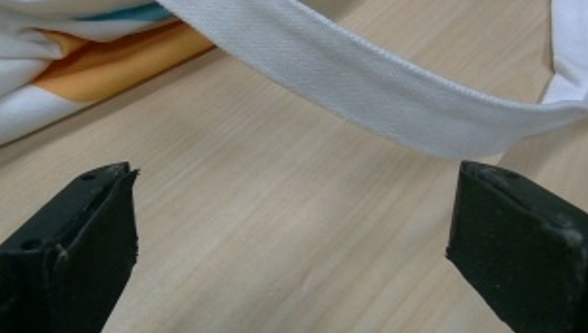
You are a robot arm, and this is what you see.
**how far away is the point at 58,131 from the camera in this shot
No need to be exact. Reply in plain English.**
Roughly 16 cm from the viewpoint.

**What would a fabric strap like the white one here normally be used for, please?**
A fabric strap is normally used for carrying, hanging or fastening something.

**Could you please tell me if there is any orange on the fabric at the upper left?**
Yes, the fabric at the upper left has an orange area.

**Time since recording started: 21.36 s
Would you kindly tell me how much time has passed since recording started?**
21.36 s have passed since recording started.

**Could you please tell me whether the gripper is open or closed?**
The gripper is open.

